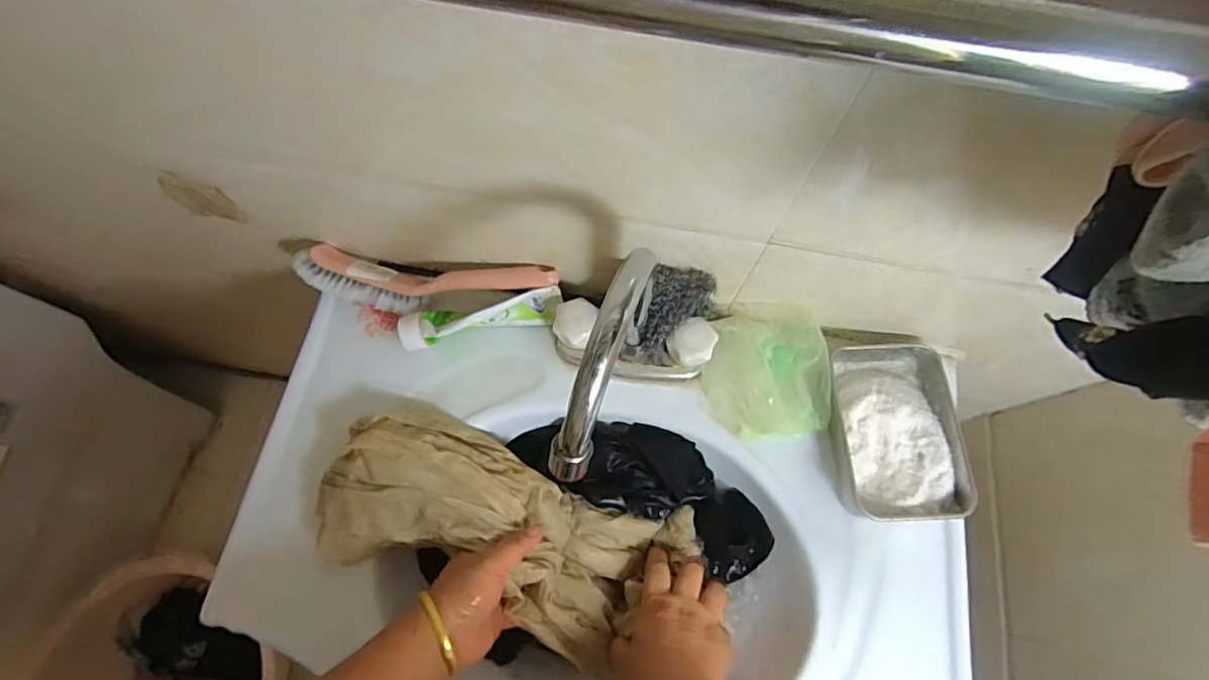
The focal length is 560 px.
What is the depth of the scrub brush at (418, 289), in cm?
52.6
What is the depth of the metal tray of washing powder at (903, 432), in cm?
49.9
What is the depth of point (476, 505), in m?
0.449
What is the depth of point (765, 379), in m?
0.493
